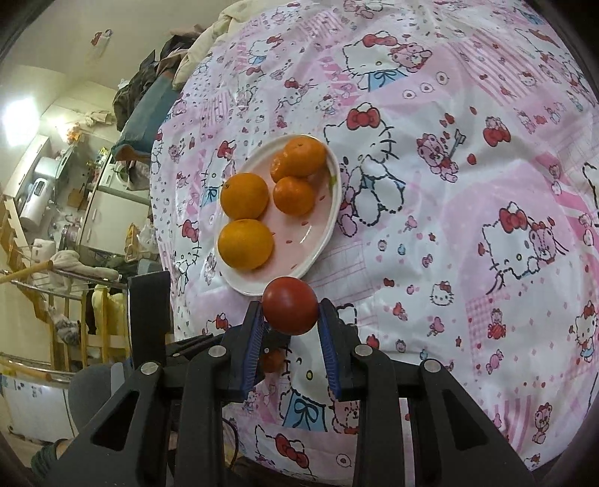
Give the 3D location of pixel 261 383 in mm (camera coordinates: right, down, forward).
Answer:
(-32, 150, 227)

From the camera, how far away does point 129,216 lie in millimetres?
2173

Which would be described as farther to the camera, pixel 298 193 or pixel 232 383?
pixel 298 193

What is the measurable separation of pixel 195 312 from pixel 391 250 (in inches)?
10.93

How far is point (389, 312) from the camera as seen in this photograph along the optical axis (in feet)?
0.520

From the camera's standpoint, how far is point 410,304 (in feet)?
0.483

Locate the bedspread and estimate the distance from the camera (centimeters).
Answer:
(449, 225), 14.4 centimeters

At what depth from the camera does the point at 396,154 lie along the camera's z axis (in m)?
0.180

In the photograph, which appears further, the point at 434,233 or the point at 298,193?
the point at 298,193

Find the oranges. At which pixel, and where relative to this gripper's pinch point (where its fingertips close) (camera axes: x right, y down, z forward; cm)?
[245,244], offset (-4.8, -4.2, 11.0)

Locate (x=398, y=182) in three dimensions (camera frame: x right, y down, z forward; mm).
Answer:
(91, -57, 175)

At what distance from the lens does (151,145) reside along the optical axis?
0.489 meters

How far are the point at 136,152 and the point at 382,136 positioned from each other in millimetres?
581

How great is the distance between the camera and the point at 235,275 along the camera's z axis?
10.79 inches

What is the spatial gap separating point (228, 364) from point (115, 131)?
3369 mm

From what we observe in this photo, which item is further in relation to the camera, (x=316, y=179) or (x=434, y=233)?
(x=316, y=179)

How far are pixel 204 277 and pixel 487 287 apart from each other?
34.3cm

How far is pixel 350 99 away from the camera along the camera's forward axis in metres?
0.222

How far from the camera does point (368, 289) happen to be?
7.03 inches
